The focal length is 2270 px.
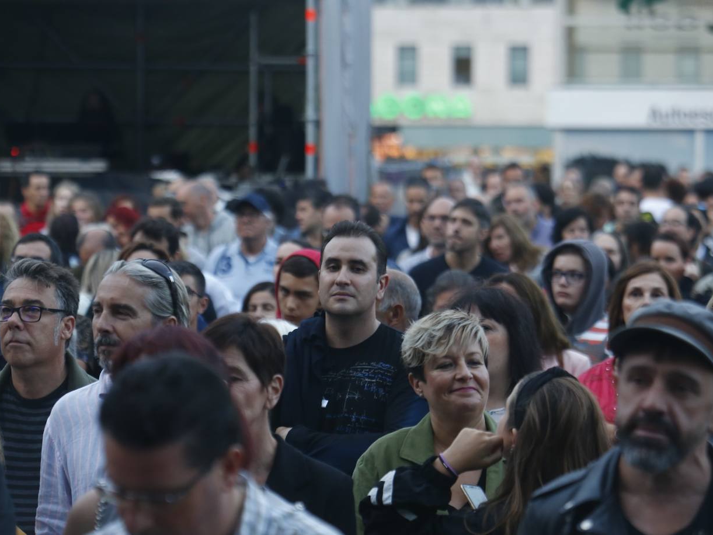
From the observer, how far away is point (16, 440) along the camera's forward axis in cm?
924

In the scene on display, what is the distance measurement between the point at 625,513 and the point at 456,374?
9.75 feet

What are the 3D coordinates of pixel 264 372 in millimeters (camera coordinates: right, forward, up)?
(-301, 7457, -346)

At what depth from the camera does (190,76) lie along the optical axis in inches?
1285

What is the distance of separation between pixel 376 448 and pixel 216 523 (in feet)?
11.8

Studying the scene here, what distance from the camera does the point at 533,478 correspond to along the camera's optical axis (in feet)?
23.4

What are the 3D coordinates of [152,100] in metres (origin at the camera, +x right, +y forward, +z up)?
(-2.98, 33.19, 2.44)

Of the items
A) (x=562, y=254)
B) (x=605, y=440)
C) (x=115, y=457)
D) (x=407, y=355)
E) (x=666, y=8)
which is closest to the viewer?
(x=115, y=457)

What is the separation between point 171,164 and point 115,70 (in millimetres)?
1738

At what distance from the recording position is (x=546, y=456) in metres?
7.16

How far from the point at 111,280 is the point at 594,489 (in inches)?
147

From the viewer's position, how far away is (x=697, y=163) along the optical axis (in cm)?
5909

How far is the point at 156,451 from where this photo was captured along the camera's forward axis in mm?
4641

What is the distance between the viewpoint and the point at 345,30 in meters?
26.0

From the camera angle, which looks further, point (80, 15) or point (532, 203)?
point (80, 15)

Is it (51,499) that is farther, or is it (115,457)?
(51,499)

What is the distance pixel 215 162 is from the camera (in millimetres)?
33814

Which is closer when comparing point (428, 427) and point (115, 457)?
point (115, 457)

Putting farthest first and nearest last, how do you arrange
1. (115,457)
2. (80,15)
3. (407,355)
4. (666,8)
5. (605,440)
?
(666,8) > (80,15) > (407,355) > (605,440) > (115,457)

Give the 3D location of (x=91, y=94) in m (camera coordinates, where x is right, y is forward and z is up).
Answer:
(-3.84, 33.03, 2.51)

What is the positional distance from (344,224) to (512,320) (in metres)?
0.93

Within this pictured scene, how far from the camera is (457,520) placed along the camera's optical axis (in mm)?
7531

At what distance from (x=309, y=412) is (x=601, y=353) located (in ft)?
14.3
